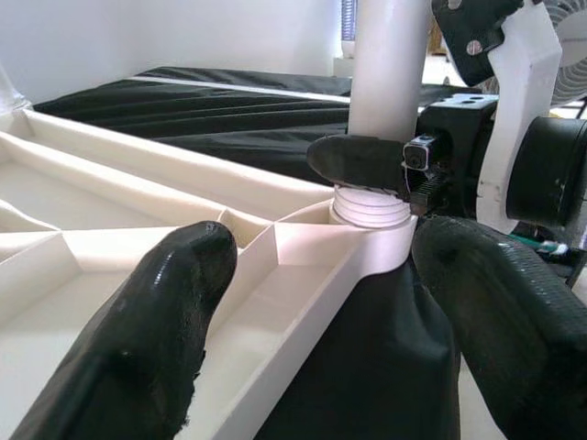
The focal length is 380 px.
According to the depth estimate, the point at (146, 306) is 6.3 cm from the camera.
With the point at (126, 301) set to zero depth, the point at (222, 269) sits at 3.1 cm.
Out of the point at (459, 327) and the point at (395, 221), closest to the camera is the point at (459, 327).
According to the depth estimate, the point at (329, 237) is 23.3 cm from the camera.
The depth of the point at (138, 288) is 6.4 cm.
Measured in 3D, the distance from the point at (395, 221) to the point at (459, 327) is 14.8 cm.
